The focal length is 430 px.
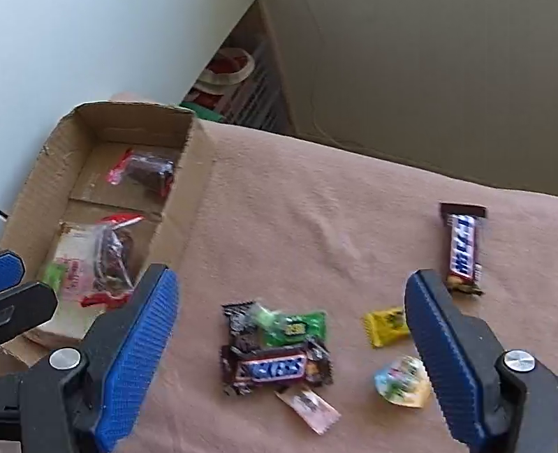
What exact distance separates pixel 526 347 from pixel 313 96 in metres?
0.83

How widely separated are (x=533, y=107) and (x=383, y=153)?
44.2cm

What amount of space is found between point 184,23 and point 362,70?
0.41 metres

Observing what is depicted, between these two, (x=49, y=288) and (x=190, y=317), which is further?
(x=190, y=317)

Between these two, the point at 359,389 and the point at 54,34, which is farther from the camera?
the point at 54,34

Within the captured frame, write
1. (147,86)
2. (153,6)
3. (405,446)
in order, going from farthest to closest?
1. (147,86)
2. (153,6)
3. (405,446)

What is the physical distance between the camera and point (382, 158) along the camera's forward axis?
1.10 metres

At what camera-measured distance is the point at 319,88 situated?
95.8 cm

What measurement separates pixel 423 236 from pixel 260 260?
140 mm

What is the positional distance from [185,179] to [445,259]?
22.9cm

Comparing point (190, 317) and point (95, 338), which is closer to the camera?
point (95, 338)

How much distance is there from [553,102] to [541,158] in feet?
0.63

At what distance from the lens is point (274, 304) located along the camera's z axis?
0.35 metres

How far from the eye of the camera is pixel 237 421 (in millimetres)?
314

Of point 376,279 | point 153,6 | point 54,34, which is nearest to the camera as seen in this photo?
point 376,279

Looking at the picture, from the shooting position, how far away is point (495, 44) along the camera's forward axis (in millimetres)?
629

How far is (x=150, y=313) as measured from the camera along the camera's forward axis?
10.2 cm

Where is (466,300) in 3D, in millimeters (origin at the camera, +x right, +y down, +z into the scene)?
(149, 63, 319)

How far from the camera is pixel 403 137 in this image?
98.7 cm

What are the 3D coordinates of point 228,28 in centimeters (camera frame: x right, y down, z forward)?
(-9.2, -34.7, 69.7)

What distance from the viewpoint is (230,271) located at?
37.2 centimetres

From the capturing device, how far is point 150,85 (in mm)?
575

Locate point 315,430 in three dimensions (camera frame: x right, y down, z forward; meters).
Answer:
(0.026, 0.157, 0.301)
